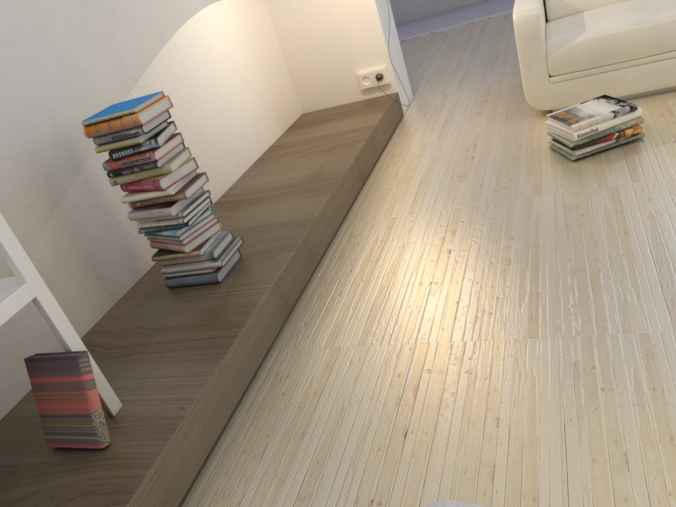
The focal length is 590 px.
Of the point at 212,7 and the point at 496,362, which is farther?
the point at 212,7

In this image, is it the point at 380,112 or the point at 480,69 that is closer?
the point at 380,112

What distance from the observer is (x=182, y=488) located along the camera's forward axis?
1528 millimetres

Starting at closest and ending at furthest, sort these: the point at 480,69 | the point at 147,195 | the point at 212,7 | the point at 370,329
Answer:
the point at 370,329
the point at 147,195
the point at 212,7
the point at 480,69

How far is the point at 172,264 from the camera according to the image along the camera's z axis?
2279 millimetres

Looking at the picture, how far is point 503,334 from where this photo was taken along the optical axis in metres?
1.73

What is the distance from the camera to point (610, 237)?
1.98 metres

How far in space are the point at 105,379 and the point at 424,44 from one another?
5.04 metres

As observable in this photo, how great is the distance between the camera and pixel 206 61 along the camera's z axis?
311cm

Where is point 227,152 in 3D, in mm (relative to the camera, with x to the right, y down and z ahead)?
(-604, -550, 3196)

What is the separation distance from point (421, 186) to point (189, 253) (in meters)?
1.20

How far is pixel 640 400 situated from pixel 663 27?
2.13 m

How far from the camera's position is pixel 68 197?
2.18 m

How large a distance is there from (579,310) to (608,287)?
14cm

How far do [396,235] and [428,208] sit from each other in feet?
0.77

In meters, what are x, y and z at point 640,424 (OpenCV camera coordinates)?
(0.68, 0.39, 1.32)

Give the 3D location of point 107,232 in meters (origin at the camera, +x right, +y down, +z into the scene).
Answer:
(-0.92, -0.09, 2.33)

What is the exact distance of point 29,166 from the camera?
6.68ft

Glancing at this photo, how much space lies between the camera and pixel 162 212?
2081mm

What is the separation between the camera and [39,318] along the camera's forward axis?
201cm

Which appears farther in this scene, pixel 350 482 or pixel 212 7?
pixel 212 7

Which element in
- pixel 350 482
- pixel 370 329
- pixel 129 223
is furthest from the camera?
pixel 129 223

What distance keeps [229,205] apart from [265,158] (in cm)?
62
